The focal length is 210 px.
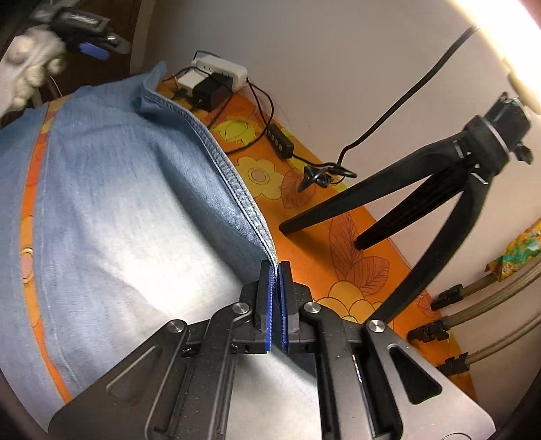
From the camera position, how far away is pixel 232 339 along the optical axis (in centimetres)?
6.2

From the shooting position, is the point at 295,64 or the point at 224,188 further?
the point at 295,64

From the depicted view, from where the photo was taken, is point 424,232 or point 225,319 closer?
point 225,319

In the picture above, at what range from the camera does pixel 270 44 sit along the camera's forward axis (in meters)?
0.26

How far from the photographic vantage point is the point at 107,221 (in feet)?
0.42

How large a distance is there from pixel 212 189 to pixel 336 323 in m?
0.12

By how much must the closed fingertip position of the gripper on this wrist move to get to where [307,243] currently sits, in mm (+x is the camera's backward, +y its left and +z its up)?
(-62, -33, 10)

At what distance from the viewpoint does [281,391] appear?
4.09 inches

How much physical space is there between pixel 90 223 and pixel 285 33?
343 millimetres

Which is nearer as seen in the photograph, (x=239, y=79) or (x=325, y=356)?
(x=325, y=356)

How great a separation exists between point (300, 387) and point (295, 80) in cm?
34.8

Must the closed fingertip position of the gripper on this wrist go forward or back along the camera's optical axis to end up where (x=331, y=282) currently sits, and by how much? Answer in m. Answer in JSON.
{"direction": "forward", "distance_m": 0.046}

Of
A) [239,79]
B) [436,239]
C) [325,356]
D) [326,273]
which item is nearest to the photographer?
[325,356]

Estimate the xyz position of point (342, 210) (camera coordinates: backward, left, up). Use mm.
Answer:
(-135, -48, 3)

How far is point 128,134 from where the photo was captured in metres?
0.18

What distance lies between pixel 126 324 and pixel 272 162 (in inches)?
8.58

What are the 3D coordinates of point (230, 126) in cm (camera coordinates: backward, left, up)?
(-26.4, 5.4, 11.9)

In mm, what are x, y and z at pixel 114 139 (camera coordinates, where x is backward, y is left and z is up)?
(-175, 172, 83)

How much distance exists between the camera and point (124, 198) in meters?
0.14

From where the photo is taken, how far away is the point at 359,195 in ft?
0.41

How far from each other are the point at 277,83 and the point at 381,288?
31.8 cm

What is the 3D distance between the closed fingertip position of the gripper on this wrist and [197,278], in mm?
51

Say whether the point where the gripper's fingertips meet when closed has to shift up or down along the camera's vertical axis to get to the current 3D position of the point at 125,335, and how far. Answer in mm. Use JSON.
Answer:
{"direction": "down", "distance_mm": 39}

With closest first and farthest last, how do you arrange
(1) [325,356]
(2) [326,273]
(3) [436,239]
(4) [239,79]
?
(1) [325,356], (3) [436,239], (2) [326,273], (4) [239,79]

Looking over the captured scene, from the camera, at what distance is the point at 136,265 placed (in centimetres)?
12.0

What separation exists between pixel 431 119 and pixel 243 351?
252 millimetres

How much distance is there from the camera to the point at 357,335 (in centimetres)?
6.4
